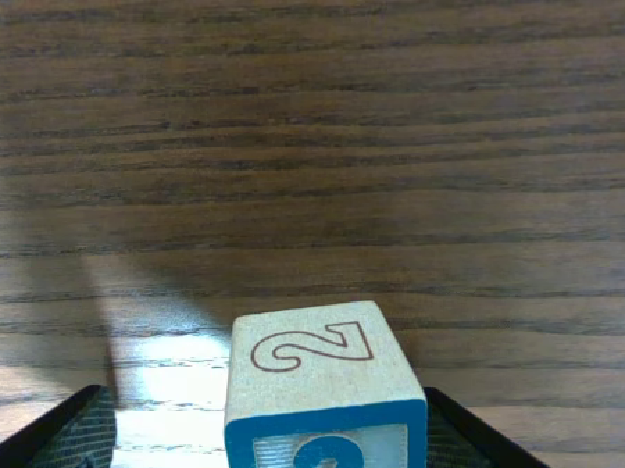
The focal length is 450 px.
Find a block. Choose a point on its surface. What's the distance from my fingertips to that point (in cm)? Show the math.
Where the fingertips would meet: pixel (252, 410), depth: about 9.5 cm
Block: pixel (327, 403), depth: about 6.3 cm
Forward = object depth - fingertip depth = 6.3 - 9.5 = -3.2 cm
Right of the fingertips: about 1.1 cm
Down from the fingertips: about -1.2 cm
Straight-line distance = sqrt(forward^2 + right^2 + down^2) = sqrt((-3.2)^2 + 1.1^2 + (-1.2)^2) = 3.6 cm
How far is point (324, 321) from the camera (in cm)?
8.4
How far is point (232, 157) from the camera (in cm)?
8.2
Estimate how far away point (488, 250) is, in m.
0.088
